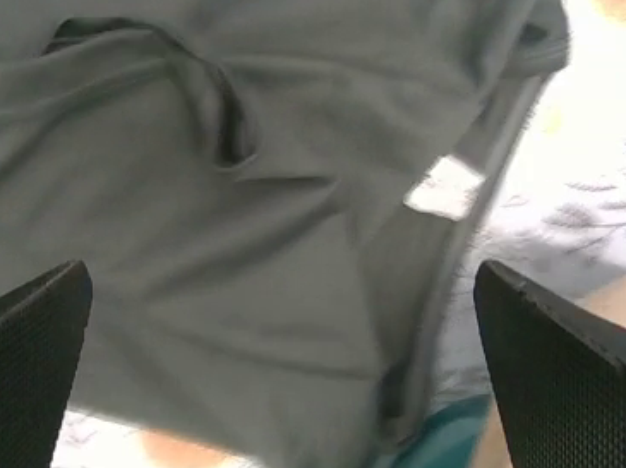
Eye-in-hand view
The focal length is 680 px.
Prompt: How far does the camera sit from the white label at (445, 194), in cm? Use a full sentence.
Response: Relative to the camera, the white label at (445, 194) sits at a depth of 28.9 centimeters.

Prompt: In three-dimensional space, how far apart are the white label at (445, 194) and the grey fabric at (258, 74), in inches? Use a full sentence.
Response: The actual distance between the white label at (445, 194) and the grey fabric at (258, 74) is close to 3.7 inches.

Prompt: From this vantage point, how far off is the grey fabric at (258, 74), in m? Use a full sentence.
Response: Relative to the camera, the grey fabric at (258, 74) sits at a depth of 0.265 meters.

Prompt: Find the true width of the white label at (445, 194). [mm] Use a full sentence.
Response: For the white label at (445, 194), the width is 24 millimeters.

